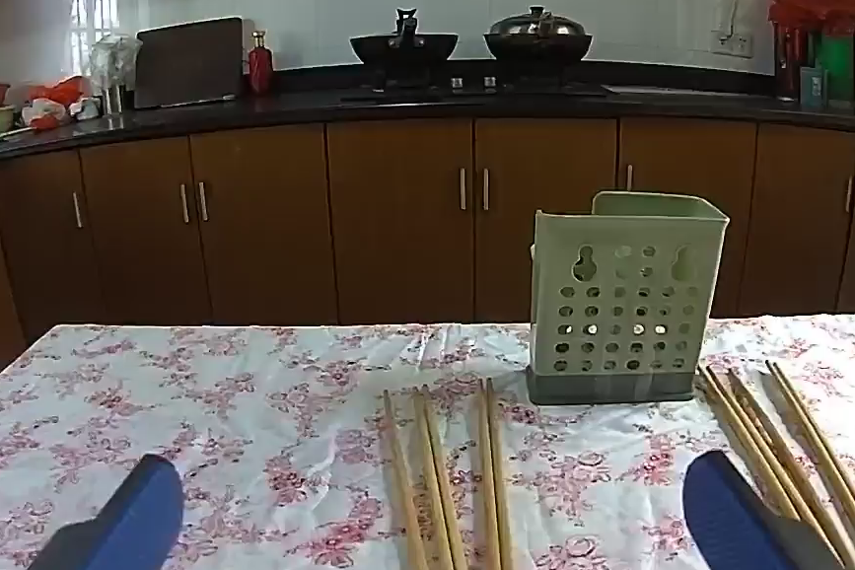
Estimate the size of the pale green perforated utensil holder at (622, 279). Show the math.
Real size: about 15.7 cm
Edges: (622, 401), (632, 192)
Size in the image = sqrt((632 - 622)^2 + (401 - 192)^2) = 209 px
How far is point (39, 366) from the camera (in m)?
0.488
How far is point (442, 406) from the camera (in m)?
0.441
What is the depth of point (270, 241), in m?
1.617
